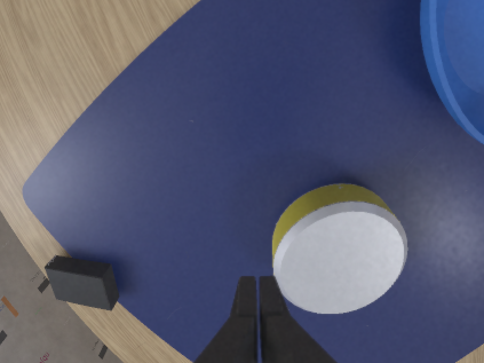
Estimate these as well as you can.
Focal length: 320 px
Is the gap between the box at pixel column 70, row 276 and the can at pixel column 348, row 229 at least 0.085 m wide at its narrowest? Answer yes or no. yes
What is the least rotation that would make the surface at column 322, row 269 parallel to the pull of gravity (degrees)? 90°
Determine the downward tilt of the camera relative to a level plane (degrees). 68°
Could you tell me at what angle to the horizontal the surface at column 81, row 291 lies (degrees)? 0°
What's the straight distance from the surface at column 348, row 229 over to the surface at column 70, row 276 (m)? 0.204 m
